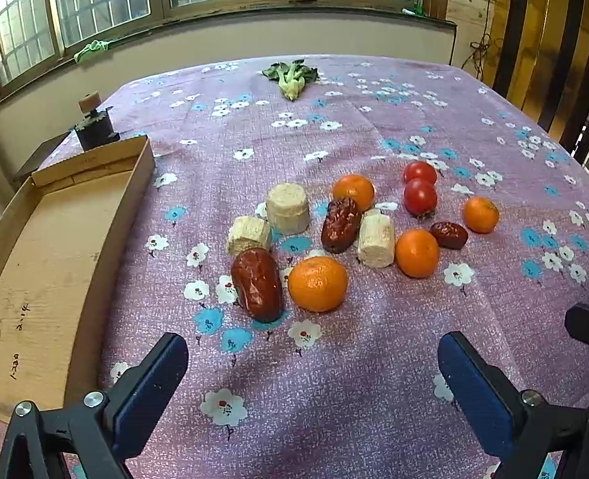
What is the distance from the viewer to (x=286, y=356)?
0.17 meters

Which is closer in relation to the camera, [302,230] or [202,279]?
[202,279]

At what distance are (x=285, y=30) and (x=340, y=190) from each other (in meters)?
1.21

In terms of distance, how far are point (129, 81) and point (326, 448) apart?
5.112 feet

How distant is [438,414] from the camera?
0.434 ft

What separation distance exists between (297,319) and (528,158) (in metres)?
0.40

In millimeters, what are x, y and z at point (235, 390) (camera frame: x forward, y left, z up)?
(151, 35, -85)

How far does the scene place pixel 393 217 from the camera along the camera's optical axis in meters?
0.23

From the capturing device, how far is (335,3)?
40.81 inches

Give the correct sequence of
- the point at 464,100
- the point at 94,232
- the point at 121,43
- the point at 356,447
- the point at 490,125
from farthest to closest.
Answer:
the point at 121,43 → the point at 464,100 → the point at 490,125 → the point at 94,232 → the point at 356,447

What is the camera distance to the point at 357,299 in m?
0.19

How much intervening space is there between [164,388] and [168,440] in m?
0.08

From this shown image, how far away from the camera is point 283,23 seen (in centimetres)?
104.2

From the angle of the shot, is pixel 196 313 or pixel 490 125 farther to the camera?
pixel 490 125

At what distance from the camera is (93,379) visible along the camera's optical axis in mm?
144

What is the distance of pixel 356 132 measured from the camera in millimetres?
341

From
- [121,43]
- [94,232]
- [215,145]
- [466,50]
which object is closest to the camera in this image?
[94,232]

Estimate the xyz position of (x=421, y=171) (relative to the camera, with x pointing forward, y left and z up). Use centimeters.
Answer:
(24.9, -11.5, 6.3)

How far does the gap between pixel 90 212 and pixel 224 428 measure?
259mm

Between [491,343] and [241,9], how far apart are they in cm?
144.5

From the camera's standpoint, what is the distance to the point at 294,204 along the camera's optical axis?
0.21 metres

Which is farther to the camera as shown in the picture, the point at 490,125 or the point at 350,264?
the point at 490,125

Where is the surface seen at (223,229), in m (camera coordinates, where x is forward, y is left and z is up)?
(0.236, 0.057, 0.008)
